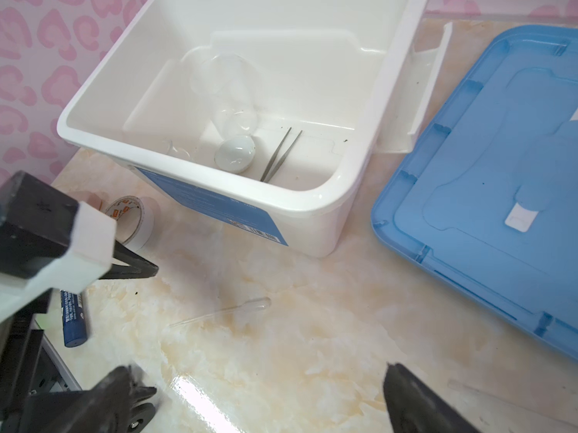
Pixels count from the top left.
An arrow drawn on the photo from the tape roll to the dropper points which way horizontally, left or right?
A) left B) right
B
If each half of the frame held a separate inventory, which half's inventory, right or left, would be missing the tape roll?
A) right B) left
A
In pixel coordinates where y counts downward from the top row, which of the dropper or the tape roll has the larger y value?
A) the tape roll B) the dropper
B
